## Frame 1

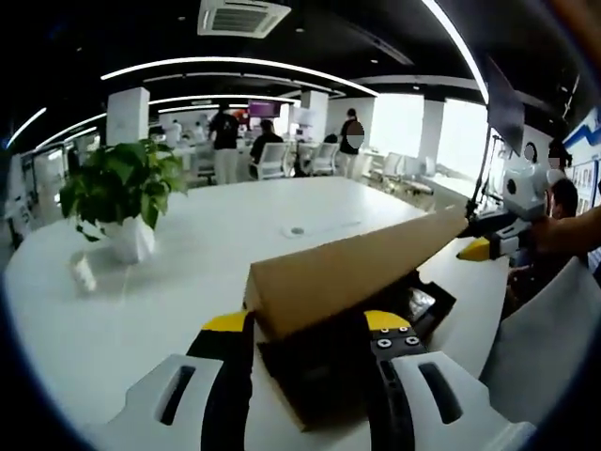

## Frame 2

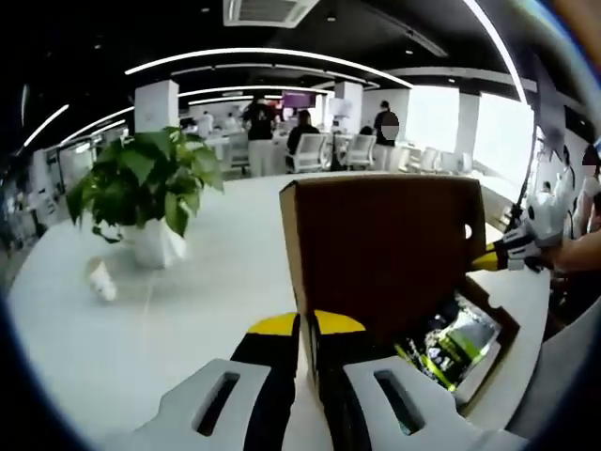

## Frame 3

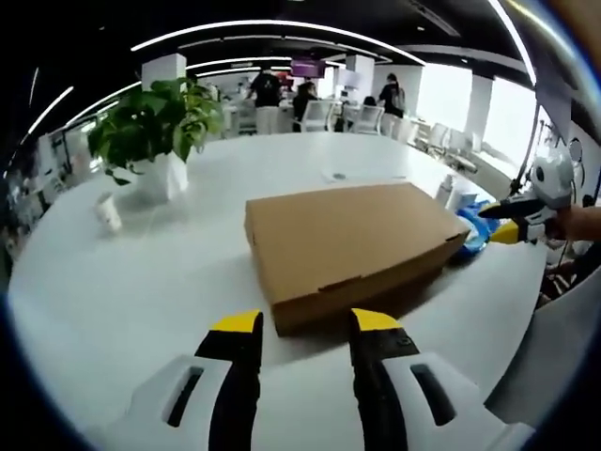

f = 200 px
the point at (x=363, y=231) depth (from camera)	0.7 ft
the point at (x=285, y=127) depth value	8.9 ft
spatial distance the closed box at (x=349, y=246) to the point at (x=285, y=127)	9.6 ft
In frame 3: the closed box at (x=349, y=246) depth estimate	0.6 ft
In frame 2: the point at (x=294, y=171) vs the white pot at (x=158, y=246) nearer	the white pot at (x=158, y=246)
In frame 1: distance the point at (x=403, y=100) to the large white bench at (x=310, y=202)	18.1 ft
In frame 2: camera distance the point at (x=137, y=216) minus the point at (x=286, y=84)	-17.1 ft
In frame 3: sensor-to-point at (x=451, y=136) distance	9.6 ft
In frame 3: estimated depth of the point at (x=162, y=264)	0.9 ft
